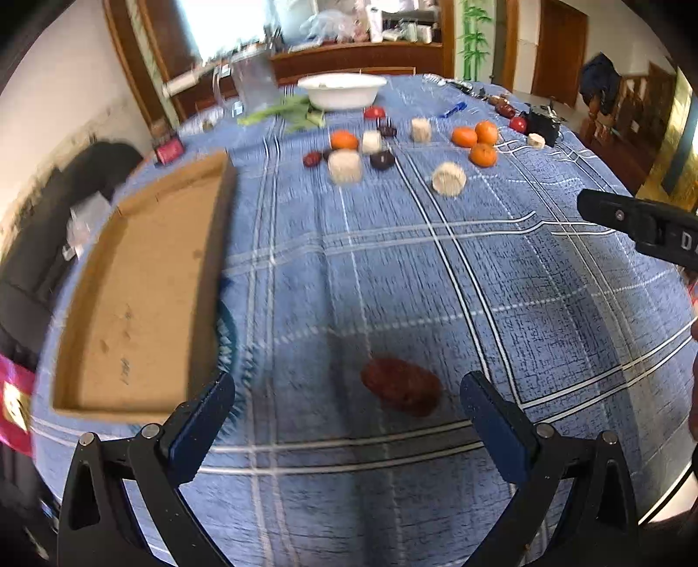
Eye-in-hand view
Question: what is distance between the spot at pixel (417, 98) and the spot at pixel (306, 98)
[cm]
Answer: 21.3 centimetres

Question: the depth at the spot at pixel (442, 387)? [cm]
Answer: 14.6 centimetres

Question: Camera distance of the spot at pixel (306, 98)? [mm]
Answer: 408 millimetres

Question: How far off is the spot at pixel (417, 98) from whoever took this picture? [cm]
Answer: 40.3 centimetres

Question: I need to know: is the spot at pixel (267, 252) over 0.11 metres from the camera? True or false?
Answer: true

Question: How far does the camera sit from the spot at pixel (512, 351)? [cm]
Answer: 15.0 centimetres

